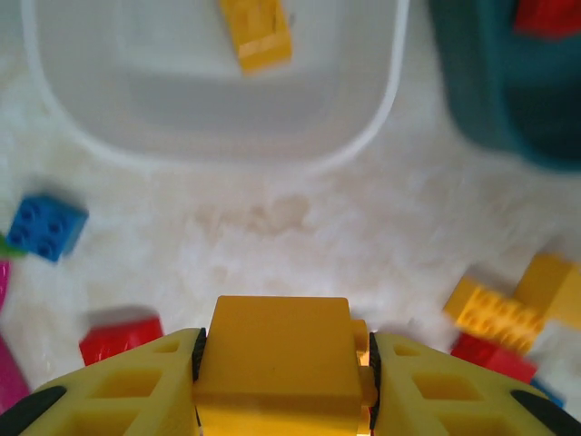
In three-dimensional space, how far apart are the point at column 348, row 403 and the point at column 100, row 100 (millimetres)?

Around 186 mm.

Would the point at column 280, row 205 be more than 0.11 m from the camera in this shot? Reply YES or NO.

YES.

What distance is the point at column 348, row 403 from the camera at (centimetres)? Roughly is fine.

Around 8 cm.

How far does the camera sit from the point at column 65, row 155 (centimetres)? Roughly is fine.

Around 22 cm.

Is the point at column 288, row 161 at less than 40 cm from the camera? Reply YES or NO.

YES.

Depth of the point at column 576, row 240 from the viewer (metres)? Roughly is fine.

Around 0.27 m.

